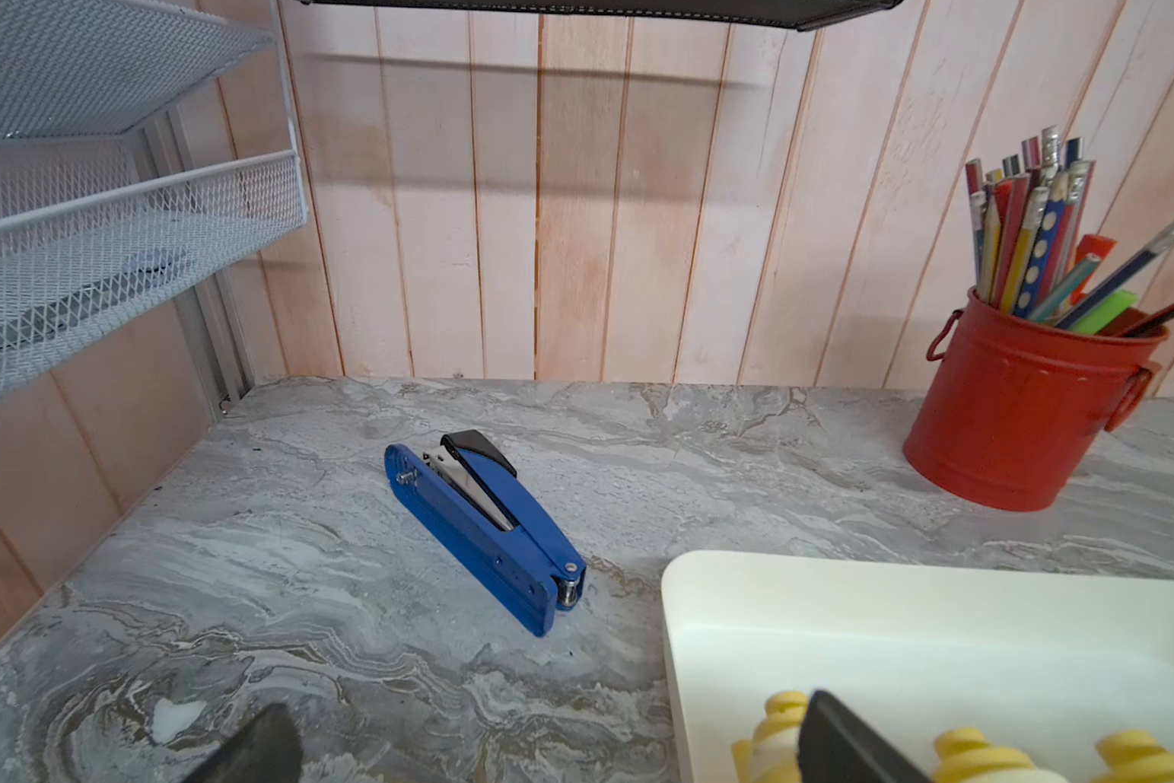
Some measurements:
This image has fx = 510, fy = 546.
For a viewer looking at a mirror reflection of this photo, which item sits on the left-hand side, the blue stapler or the red cup?
a: the red cup
b: the blue stapler
=> a
If a box is put right beside the yellow sharpeners on its left-hand side in the picture, is it horizontally closer to the blue stapler than the yellow sharpeners is?
a: no
b: yes
=> b
Scanning the photo from top to bottom, do you reach the red cup before the yellow sharpeners?
a: no
b: yes
=> b
If an ultrasonic sensor beside the lens pinged both, which echo would return last: the red cup or the yellow sharpeners?
a: the red cup
b: the yellow sharpeners
=> a
To make the yellow sharpeners as far from the camera as the red cup, which way would the yellow sharpeners need to move, toward the camera or away from the camera?
a: away from the camera
b: toward the camera
=> a
Looking from the bottom of the picture upward, is the yellow sharpeners seen earlier than the blue stapler?
a: no
b: yes
=> b
